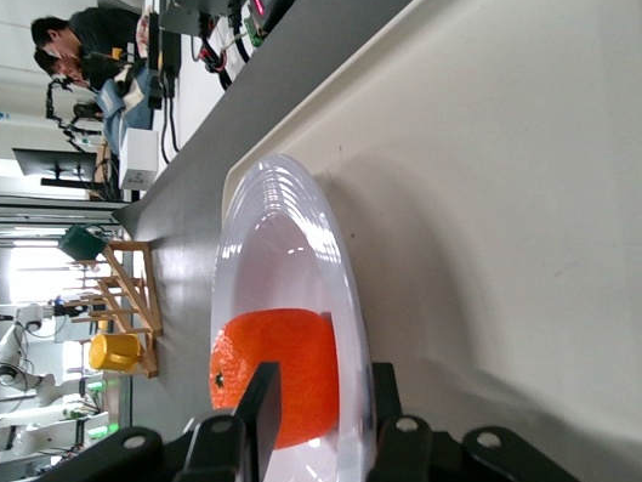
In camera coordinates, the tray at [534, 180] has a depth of 0.14 metres.
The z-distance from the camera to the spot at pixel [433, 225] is 0.18 metres.
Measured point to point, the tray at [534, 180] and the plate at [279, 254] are 0.17 metres apart.
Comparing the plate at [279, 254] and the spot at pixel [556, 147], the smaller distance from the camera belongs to the spot at pixel [556, 147].
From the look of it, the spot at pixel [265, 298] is 0.30 metres from the camera.
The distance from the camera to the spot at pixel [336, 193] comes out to 0.25 metres.
